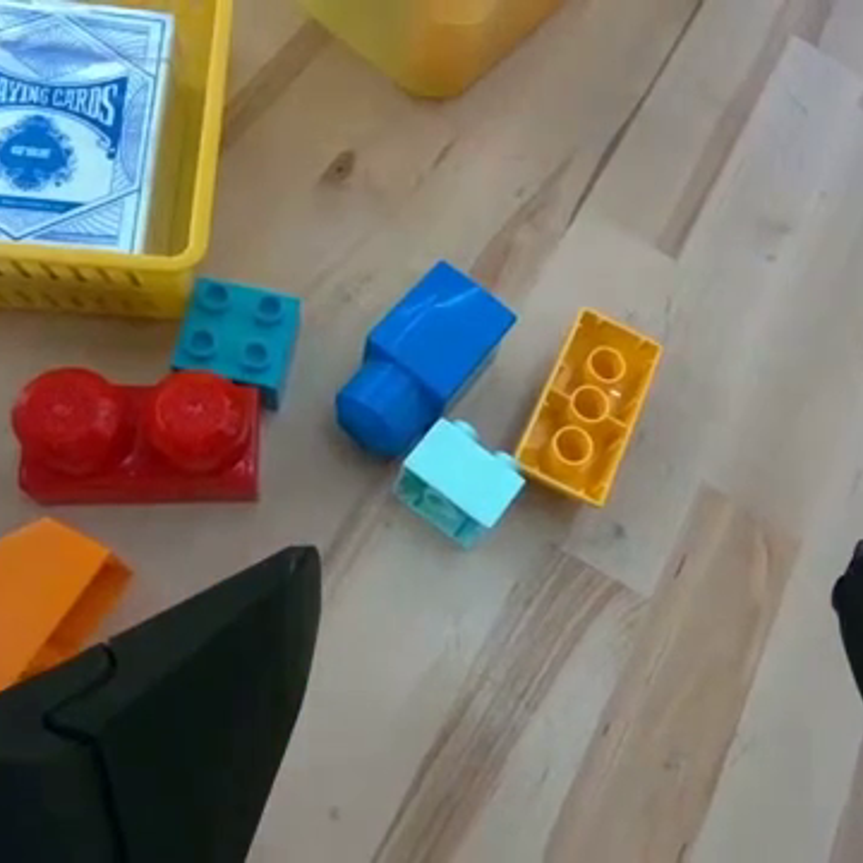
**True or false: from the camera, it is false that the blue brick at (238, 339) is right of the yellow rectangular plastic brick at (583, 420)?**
true

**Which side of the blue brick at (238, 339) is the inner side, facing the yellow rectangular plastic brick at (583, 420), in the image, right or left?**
right

